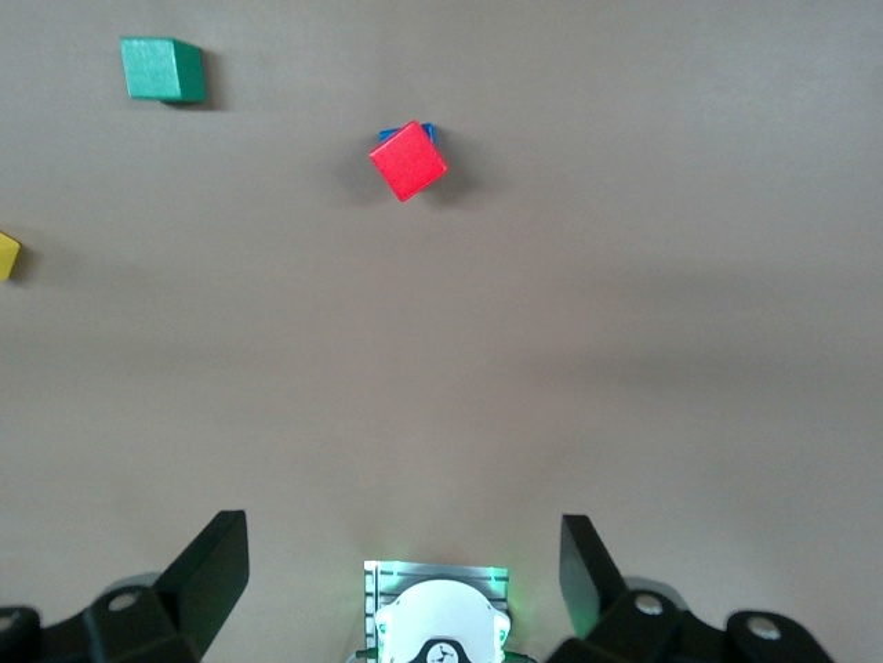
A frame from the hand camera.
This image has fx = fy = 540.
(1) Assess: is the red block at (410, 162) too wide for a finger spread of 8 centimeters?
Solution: no
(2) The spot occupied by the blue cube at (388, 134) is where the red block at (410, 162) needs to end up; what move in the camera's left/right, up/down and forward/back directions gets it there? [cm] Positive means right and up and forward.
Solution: -2.3, 3.8, 3.9
